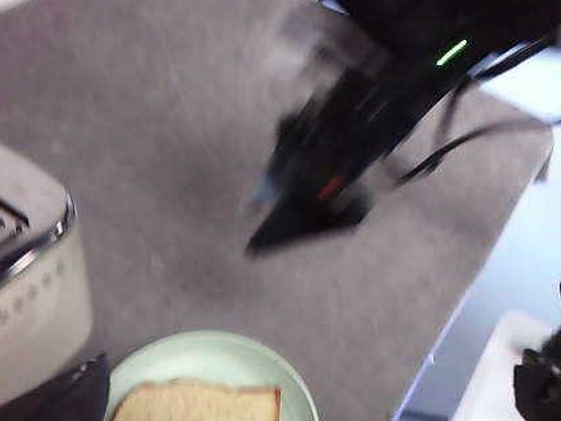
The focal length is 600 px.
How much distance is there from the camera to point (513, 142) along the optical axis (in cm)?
90.6

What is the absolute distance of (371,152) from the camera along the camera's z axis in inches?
16.15

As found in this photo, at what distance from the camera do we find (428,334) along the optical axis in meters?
0.65

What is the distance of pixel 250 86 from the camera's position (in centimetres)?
90.3

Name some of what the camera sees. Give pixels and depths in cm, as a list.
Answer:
- plate [299,408]: 54.9 cm

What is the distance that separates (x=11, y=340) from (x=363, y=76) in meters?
0.31

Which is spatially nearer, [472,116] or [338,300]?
[338,300]

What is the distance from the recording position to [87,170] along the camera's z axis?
29.19 inches

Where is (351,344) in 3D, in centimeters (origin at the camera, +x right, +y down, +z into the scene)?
(7.4, 14.1, 62.2)

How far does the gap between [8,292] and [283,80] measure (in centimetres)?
59.9

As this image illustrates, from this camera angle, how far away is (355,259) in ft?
2.31

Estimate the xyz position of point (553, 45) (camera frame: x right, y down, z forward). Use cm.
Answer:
(16.9, -10.2, 37.3)

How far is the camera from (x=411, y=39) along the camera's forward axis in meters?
0.37

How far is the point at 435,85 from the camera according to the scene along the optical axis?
15.13 inches

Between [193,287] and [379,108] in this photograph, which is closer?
[379,108]

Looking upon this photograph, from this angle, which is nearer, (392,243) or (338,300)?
(338,300)

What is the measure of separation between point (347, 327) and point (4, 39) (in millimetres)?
641

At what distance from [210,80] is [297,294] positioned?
39.1cm
